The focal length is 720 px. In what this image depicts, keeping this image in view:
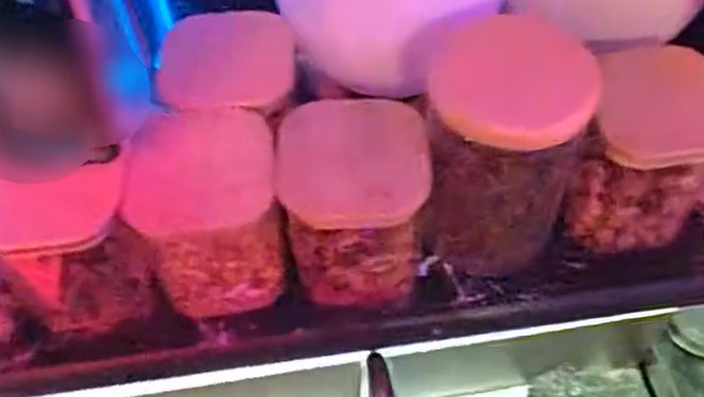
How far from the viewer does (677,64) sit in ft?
1.453

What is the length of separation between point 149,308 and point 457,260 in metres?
0.197

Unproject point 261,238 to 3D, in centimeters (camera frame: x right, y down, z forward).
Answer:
(-5.6, 2.5, 44.4)

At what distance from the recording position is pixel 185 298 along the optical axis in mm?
441

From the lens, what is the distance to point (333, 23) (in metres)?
0.474

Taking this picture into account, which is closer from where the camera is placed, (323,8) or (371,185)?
(371,185)

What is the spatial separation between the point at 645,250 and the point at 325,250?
20.5cm

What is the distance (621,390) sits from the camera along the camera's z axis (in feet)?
2.230

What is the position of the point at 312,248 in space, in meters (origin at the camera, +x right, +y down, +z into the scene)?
(-0.025, 0.031, 0.448)

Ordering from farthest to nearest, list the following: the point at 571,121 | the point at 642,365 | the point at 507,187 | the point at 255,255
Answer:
1. the point at 642,365
2. the point at 255,255
3. the point at 507,187
4. the point at 571,121

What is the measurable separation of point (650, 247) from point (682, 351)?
0.266 meters

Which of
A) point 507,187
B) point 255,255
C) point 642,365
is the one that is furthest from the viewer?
point 642,365

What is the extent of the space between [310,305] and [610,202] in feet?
0.661

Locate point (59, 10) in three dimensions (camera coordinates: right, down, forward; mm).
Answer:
(-137, -88, 337)

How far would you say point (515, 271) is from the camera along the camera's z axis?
0.456m

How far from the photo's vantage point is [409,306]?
1.524 ft

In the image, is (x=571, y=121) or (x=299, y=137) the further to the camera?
(x=299, y=137)

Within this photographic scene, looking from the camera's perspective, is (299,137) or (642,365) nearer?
(299,137)

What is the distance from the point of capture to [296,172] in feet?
1.303

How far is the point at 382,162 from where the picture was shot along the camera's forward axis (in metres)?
0.396

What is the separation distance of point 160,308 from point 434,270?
175mm

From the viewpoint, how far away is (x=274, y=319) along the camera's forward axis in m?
0.453

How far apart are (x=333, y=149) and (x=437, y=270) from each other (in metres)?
0.118
